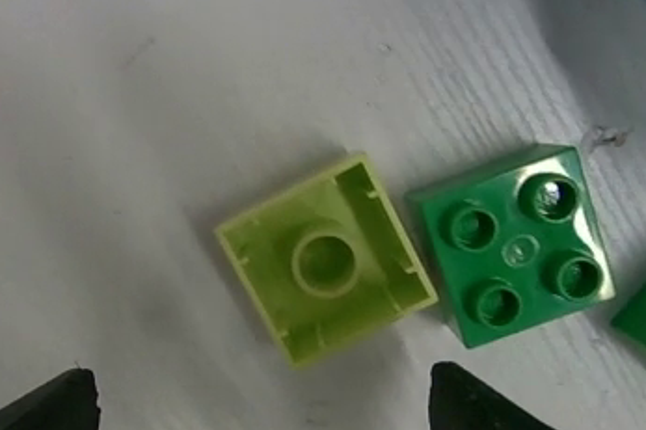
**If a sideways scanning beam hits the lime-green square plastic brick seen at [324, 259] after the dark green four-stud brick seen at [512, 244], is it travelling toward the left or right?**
left

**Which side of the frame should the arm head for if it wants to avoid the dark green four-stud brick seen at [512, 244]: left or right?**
left

